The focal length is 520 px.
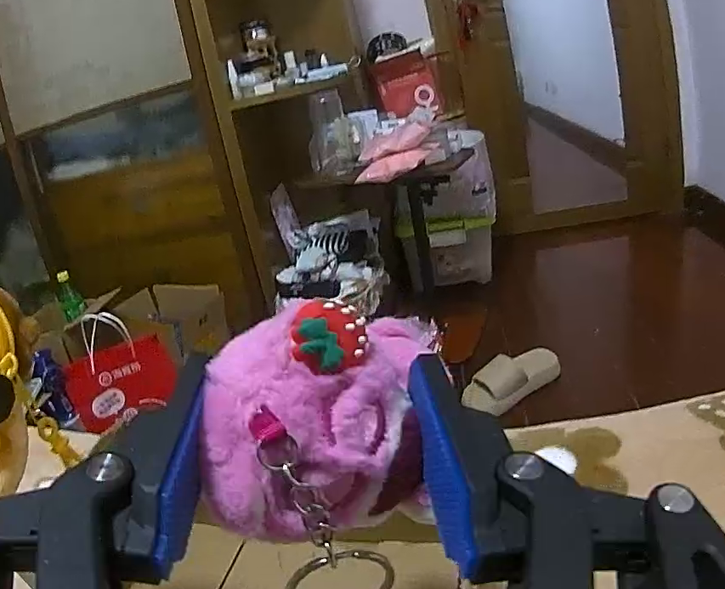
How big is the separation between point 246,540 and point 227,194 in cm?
106.6

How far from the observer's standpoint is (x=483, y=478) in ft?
0.26

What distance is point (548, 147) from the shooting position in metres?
1.79

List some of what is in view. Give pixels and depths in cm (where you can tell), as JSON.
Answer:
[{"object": "key ring", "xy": [340, 580]}, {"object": "red bag", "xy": [119, 381], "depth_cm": 97.1}, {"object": "cluttered side table", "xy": [418, 171], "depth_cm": 109.1}, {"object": "pink furry plush", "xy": [316, 433], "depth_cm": 9.2}, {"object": "slipper", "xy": [512, 377], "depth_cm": 106.0}]

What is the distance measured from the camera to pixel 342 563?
1.069ft

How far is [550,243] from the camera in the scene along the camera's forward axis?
1.81m

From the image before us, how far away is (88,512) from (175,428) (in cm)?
2.6

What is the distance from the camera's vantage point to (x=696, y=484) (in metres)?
0.30

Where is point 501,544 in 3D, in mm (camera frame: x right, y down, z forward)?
(20, 36, 68)

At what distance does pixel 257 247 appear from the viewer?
1.35 metres

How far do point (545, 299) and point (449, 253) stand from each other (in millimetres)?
318

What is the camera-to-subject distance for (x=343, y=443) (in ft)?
0.31

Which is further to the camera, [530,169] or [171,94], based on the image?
[530,169]

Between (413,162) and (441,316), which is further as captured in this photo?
(441,316)

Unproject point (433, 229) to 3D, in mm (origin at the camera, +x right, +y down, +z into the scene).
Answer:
(204, -183, 1477)

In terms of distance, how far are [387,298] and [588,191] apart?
3.177ft

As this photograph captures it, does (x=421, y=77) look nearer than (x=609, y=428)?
No

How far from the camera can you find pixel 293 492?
0.301 feet
